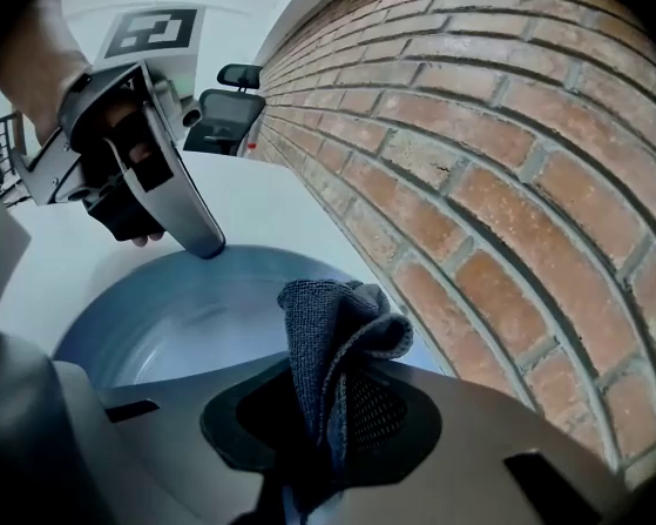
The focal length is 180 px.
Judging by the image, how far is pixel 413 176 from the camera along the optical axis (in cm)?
19.8

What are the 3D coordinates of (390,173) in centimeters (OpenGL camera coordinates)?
(8.7, 12.5, -22.7)

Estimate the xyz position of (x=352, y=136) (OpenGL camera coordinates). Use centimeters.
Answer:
(4.6, 22.9, -28.5)

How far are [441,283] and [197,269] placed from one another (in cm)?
23.1

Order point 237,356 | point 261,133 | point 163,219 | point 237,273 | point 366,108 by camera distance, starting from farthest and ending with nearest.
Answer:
point 261,133 → point 366,108 → point 237,273 → point 237,356 → point 163,219

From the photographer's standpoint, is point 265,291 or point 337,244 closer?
point 265,291

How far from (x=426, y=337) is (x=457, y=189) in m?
0.168

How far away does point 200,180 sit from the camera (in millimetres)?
267

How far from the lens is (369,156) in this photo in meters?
0.256

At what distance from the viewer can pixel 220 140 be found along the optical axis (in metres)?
0.658

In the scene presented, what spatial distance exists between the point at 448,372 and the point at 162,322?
10.70 inches

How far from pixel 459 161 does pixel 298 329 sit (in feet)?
0.719

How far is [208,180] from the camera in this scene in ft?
0.905

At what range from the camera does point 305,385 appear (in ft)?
0.234

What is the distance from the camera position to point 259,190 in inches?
12.48

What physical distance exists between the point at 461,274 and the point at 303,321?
16.8 cm

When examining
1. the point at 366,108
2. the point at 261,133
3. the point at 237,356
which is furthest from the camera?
the point at 261,133

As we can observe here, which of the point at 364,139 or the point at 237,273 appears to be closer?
the point at 237,273

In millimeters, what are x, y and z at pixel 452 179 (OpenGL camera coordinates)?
(134, 90, -160)

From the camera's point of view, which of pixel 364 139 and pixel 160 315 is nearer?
pixel 160 315

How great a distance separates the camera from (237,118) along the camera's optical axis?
2.951 ft

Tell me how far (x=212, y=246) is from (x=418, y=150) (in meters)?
0.247

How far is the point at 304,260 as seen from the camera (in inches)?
6.24
